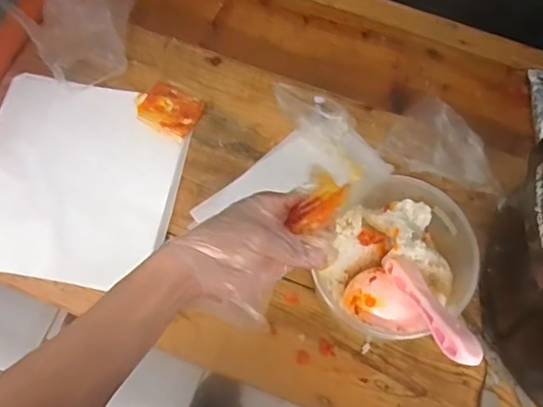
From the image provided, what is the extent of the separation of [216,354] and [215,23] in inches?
19.40

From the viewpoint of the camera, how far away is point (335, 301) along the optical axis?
0.613m

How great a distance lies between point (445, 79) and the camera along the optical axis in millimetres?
773

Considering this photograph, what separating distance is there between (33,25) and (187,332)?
0.480 meters

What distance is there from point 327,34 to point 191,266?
51.3cm

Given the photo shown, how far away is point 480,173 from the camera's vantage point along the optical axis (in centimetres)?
68.7

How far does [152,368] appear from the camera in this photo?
125.2 centimetres

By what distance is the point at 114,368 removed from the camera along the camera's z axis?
15.83 inches

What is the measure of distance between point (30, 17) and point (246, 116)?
0.346 metres

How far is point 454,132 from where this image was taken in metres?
0.704

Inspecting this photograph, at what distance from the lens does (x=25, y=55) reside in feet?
2.628

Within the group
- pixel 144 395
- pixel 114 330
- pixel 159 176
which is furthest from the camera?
pixel 144 395

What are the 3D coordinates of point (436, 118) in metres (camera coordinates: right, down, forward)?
(0.227, -0.117, 0.718)

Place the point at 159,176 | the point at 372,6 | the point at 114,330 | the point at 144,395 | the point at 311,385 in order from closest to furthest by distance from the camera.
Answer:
the point at 114,330 → the point at 311,385 → the point at 159,176 → the point at 372,6 → the point at 144,395

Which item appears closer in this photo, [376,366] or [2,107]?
[376,366]

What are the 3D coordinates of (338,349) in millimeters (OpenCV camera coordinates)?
(82, 177, 642)

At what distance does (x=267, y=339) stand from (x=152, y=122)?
1.090ft

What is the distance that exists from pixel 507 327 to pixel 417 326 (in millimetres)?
147

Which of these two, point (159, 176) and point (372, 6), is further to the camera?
point (372, 6)

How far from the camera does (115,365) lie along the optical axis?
0.403m

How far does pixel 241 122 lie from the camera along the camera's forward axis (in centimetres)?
74.9

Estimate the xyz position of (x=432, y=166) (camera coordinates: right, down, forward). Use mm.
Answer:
(217, -50, 704)
